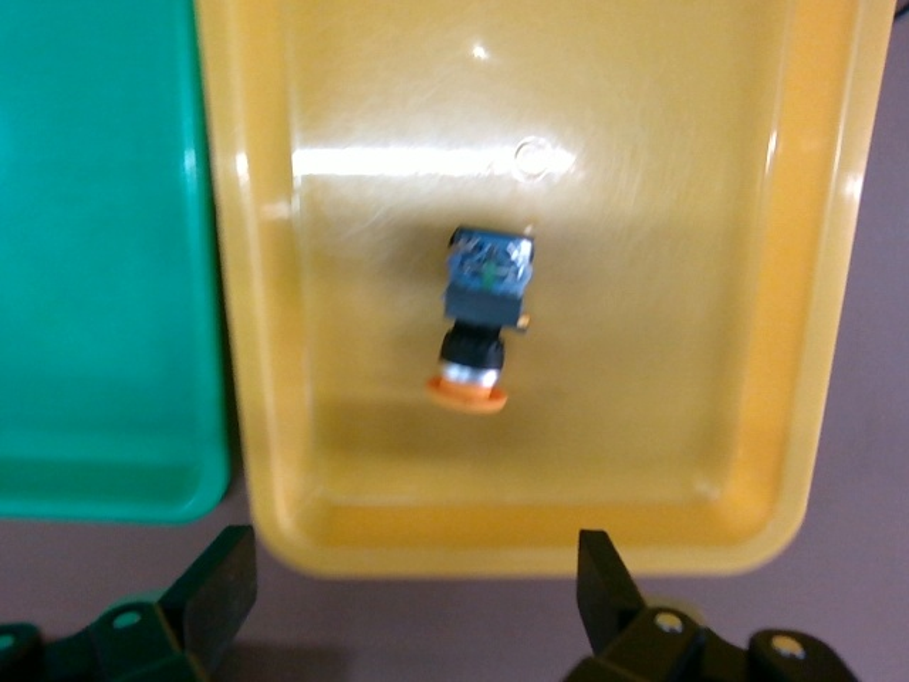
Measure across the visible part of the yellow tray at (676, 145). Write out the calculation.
Actual span: about 26.2 cm
Opposite edges: (227, 287), (842, 287)
Apparent span = 842 - 227 = 615 px
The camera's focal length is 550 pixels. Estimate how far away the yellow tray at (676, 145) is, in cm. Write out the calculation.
Depth = focal length * actual span / apparent span = 550 * 26.2 / 615 = 23.4 cm
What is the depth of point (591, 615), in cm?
13.2
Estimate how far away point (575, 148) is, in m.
0.24
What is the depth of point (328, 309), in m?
0.26
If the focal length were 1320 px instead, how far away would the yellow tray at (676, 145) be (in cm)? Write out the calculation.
Depth = focal length * actual span / apparent span = 1320 * 26.2 / 615 = 56.2 cm
